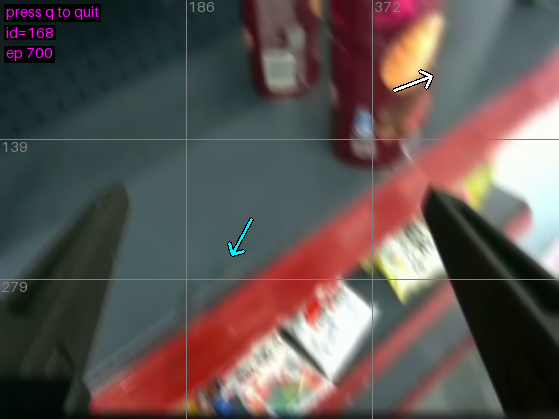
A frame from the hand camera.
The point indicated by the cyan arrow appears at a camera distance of 0.249 m.
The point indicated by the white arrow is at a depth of 0.235 m.
